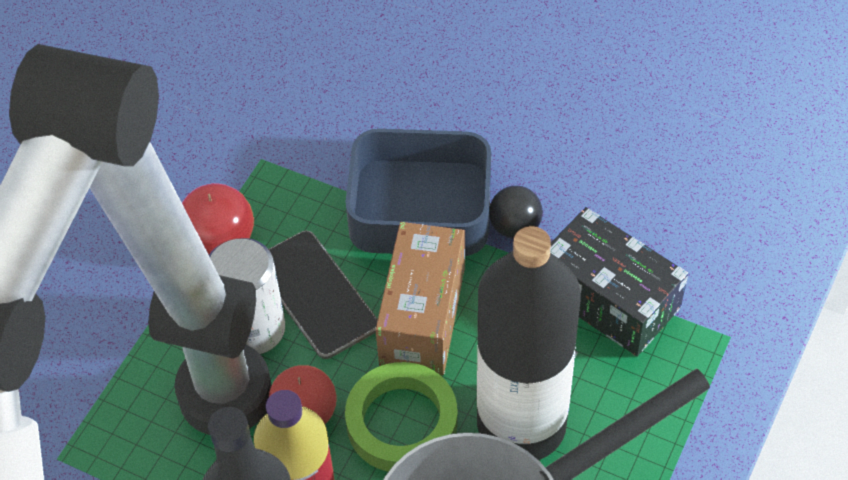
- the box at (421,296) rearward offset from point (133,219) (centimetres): 35
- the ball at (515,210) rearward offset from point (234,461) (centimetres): 40
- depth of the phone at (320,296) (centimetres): 158
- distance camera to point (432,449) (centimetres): 139
